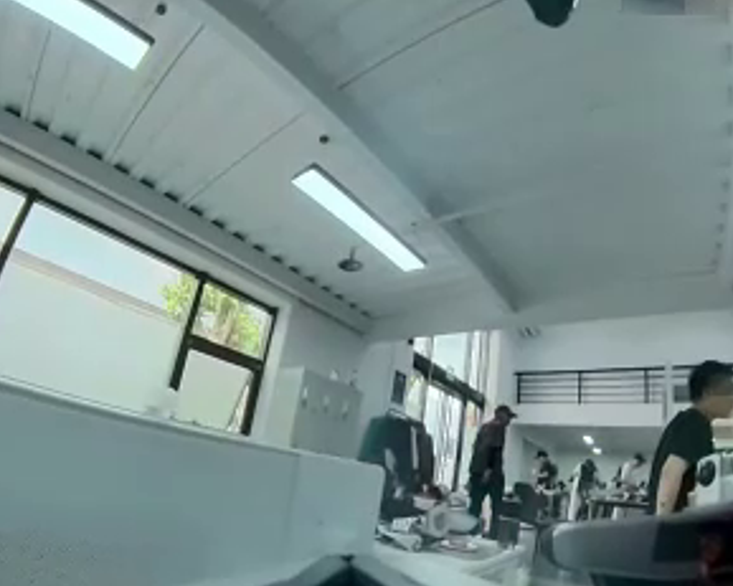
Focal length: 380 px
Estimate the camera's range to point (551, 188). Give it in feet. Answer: 8 ft.
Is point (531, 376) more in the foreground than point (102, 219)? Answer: No.
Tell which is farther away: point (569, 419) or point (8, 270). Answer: Point (569, 419).
